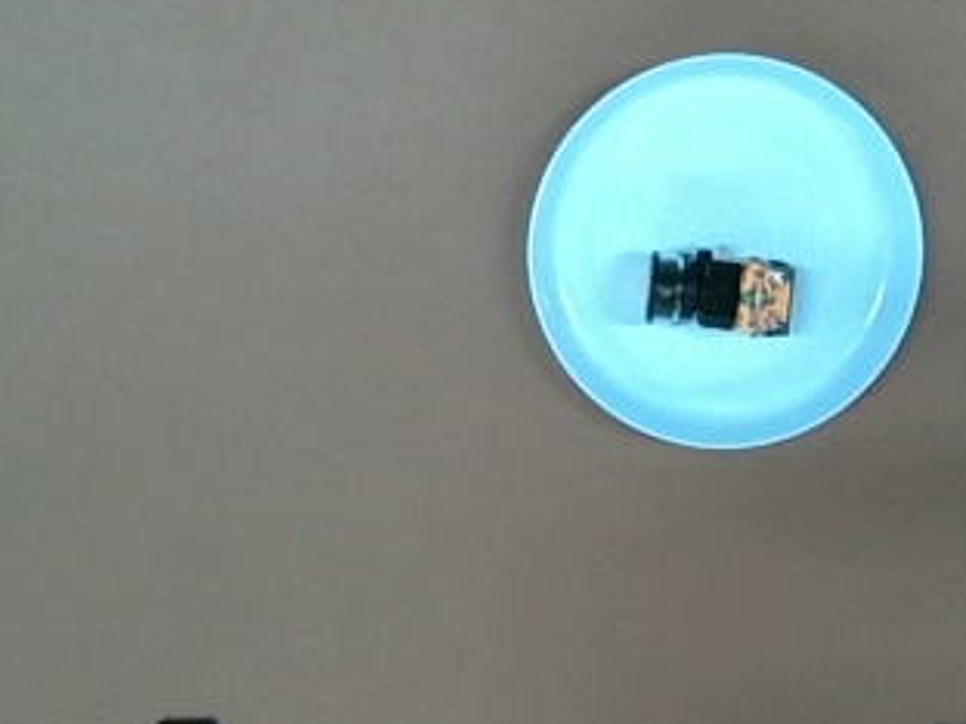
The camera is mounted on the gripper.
Query: Test: the blue plate width greater than 14 centimetres? Answer yes or no.
Result: Yes.
Query: Please tell me the depth of the blue plate as seen from the camera. I need it in centimetres. Just the number.
Result: 57.3
